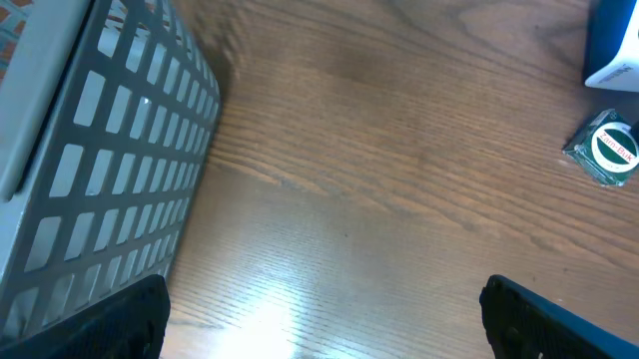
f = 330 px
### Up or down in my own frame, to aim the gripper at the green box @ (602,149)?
down

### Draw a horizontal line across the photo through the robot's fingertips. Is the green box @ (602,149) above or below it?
above

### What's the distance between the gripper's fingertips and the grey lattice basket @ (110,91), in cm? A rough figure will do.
16 cm

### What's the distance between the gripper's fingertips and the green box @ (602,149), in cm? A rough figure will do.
42 cm

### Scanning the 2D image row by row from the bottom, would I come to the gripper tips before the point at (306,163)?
yes

